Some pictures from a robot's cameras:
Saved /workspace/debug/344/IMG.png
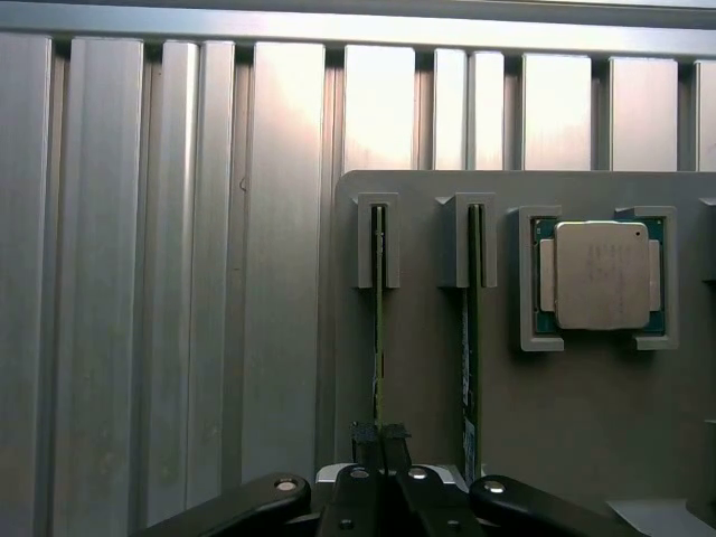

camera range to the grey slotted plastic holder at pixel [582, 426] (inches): 7
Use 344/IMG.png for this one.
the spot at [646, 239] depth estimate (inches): 7
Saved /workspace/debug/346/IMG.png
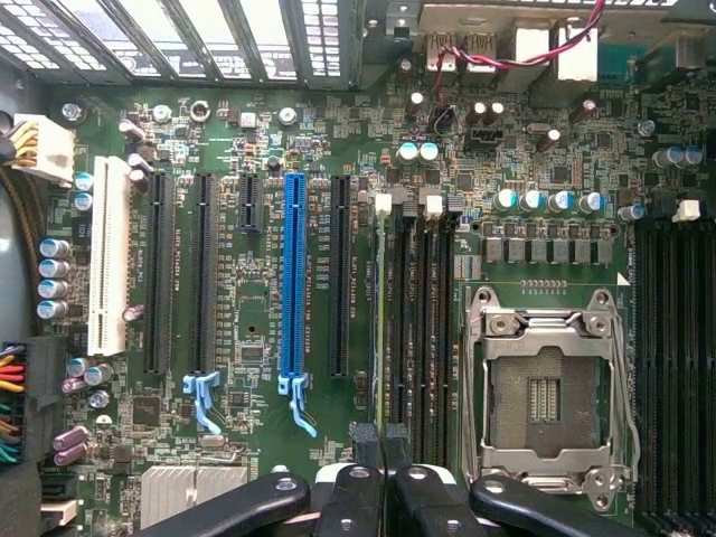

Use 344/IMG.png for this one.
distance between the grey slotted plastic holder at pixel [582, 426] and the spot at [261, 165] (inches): 7
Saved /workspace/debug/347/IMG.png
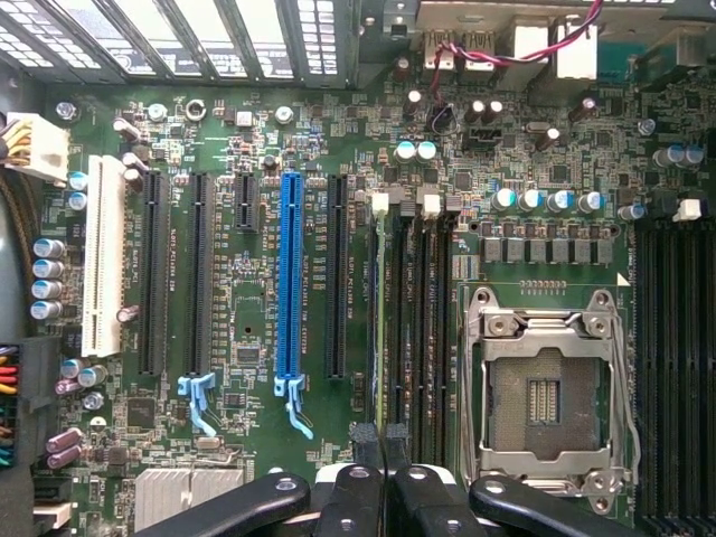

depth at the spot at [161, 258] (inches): 8
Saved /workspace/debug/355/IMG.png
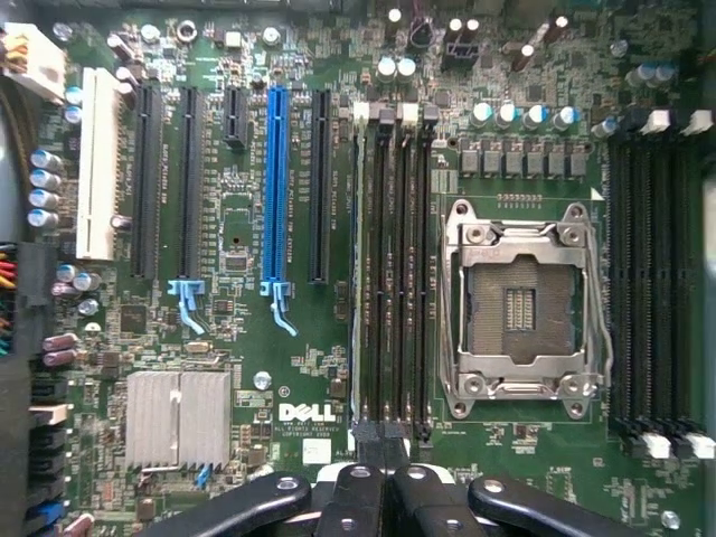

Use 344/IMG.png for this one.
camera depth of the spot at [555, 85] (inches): 8
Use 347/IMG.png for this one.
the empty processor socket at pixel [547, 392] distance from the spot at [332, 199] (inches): 5
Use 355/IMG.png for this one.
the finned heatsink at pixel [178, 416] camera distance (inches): 8
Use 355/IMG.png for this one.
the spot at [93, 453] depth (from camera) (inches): 8
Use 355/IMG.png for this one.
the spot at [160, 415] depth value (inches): 8
